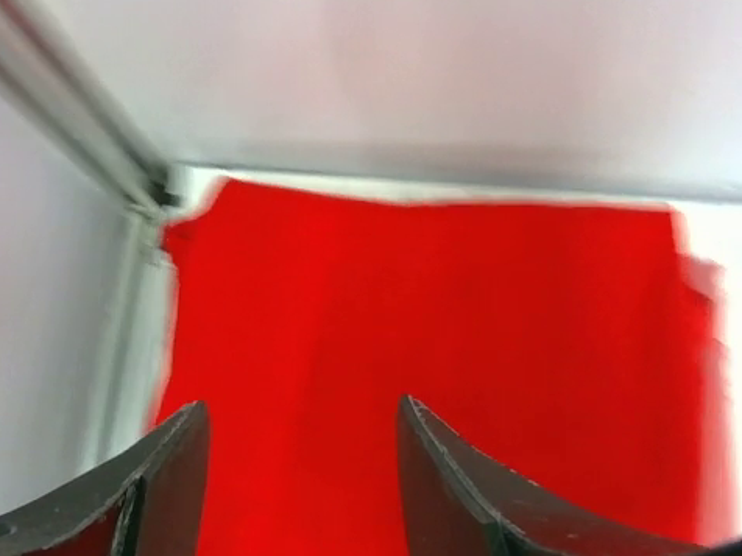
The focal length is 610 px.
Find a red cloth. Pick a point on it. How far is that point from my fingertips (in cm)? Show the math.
Where the fingertips would meet: at (299, 417), depth ≈ 14.9 cm
Red cloth: at (544, 326), depth ≈ 29.1 cm
Forward = object depth − fingertip depth = 29.1 − 14.9 = 14.2 cm
Right of the fingertips ≈ 11.5 cm
Down from the fingertips ≈ -2.6 cm
Total distance = √(forward² + right² + down²) = √(14.2² + 11.5² + (-2.6)²) = 18.5 cm
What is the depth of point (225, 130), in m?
0.347
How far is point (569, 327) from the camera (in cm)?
28.8
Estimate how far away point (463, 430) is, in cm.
28.1
